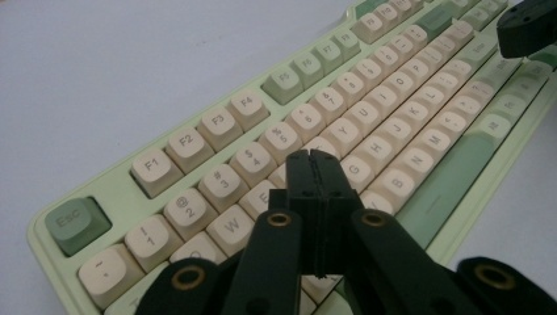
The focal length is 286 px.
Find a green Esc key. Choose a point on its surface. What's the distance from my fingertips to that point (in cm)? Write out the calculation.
Where the fingertips would meet: at (302, 176), depth ≈ 11.4 cm
Green Esc key: at (74, 222), depth ≈ 11.4 cm
Forward = object depth - fingertip depth = 11.4 - 11.4 = 0.0 cm
Right of the fingertips ≈ -9.2 cm
Down from the fingertips ≈ 1.9 cm
Distance = √(forward² + right² + down²) = √(0.0² + (-9.2)² + 1.9²) = 9.4 cm
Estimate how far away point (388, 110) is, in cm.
16.6
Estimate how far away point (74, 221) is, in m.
0.115
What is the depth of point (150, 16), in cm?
25.9
